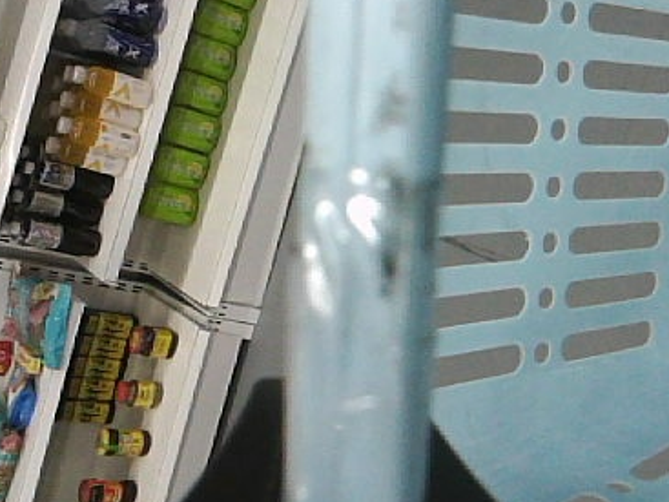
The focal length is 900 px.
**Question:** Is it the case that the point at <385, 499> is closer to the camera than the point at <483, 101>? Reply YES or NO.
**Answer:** YES

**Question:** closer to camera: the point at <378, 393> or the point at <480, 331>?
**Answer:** the point at <378, 393>

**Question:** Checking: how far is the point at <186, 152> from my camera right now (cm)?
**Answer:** 222.9 cm

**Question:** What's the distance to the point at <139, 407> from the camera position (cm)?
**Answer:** 230.4 cm

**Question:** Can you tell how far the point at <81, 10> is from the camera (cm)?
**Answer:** 198.7 cm

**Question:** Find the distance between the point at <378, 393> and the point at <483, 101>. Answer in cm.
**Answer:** 19.2 cm

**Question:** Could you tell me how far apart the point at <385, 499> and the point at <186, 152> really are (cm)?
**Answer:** 219.7 cm

